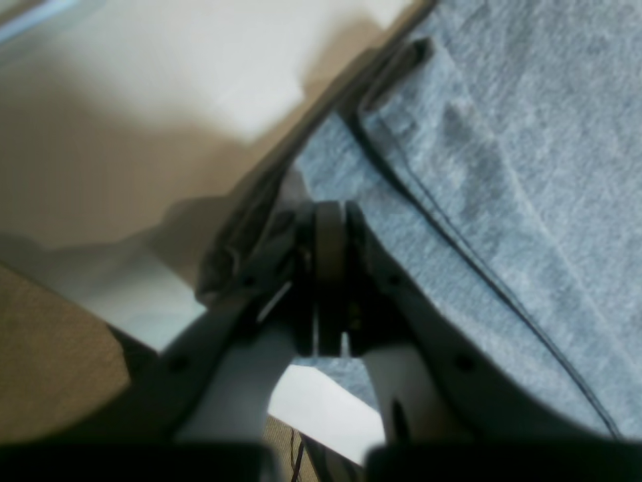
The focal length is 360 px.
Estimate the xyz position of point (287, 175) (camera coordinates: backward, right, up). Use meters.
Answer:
(-0.135, -0.012, 0.024)

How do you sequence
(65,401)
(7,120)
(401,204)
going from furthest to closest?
(65,401)
(401,204)
(7,120)

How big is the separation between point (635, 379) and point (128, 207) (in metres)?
0.295

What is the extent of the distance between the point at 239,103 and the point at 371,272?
8.1 centimetres

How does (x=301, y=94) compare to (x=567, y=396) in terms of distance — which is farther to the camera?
(x=567, y=396)

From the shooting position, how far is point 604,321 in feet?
0.663

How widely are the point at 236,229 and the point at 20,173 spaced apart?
69mm

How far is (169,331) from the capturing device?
0.134m

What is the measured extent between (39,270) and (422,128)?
14.6 centimetres

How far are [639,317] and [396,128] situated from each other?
0.647 ft

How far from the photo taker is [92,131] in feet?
0.389

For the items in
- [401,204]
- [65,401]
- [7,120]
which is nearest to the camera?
[7,120]

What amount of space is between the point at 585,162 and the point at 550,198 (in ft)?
0.090

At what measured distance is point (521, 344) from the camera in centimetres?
18.7

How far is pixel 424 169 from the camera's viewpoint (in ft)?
0.488

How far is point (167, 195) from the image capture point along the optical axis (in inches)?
5.03

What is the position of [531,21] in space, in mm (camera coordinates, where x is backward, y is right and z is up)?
(-158, 93, 97)

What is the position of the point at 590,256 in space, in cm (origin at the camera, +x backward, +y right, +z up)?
(-19.3, 14.6, -0.9)

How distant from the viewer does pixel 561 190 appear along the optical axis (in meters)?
0.180

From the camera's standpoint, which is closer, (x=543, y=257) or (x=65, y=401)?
(x=543, y=257)

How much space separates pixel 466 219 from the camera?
0.524 ft

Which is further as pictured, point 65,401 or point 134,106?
point 65,401

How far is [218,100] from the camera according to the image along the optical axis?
0.419 feet
